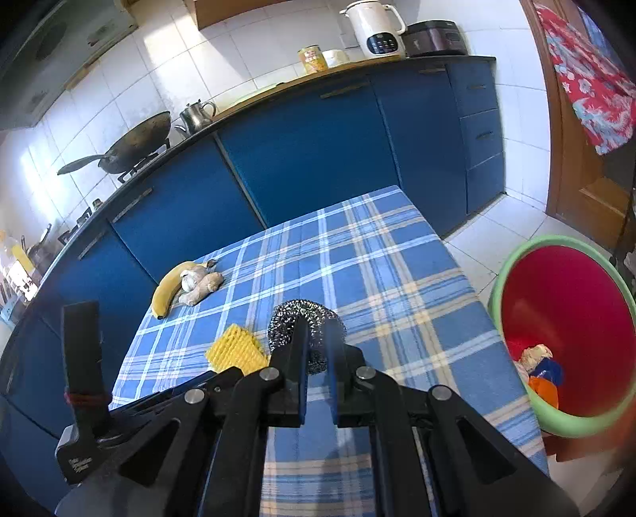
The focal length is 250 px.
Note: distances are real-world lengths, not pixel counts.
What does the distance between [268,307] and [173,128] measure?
3.223 ft

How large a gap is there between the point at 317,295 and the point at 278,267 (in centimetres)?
9.6

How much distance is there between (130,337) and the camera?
0.657 m

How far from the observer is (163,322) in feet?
1.213

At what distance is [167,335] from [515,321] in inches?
22.46

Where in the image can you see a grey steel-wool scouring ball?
(303, 318)

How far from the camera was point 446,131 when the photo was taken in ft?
2.399

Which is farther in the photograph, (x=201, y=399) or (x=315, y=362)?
(x=315, y=362)

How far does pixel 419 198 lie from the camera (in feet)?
2.741

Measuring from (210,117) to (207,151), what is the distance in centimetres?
43.6

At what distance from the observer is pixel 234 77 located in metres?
0.799

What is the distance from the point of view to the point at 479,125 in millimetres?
769

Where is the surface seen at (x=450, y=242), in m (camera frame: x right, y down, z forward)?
(0.609, -0.095, 0.993)

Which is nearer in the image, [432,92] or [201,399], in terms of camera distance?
[201,399]

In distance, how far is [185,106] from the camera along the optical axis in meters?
0.785

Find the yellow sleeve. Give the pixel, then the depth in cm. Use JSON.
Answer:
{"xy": [236, 351], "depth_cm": 24.4}

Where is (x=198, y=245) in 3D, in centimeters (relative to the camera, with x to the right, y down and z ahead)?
(-33.1, -4.8, 62.7)

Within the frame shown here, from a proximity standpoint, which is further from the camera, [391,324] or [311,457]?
[391,324]

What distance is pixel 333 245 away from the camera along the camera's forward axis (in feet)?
1.127
